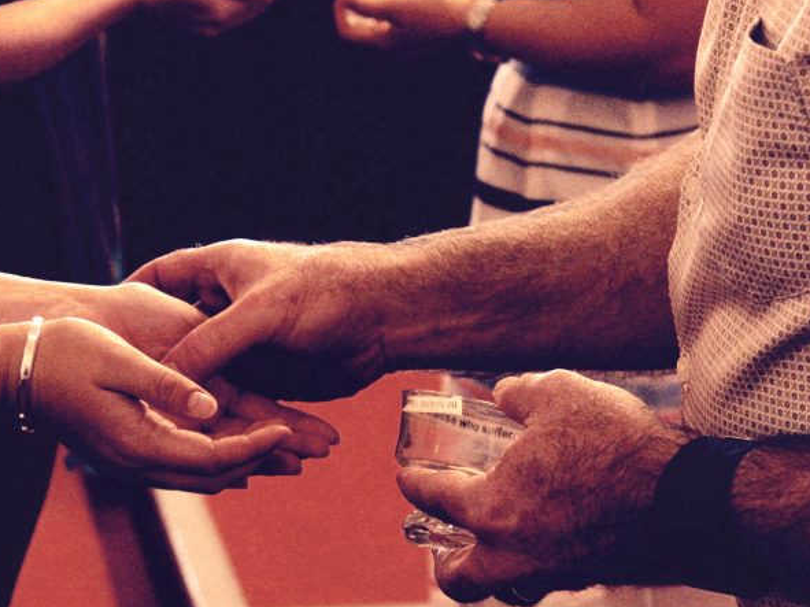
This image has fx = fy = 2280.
Tell me how long the black wristband is, end to end.
(a) 11.4 centimeters (b) 7.4 centimeters
b
Could you tell me the width of the black wristband?
(a) 4.0 centimeters (b) 2.5 centimeters (c) 6.6 centimeters
a
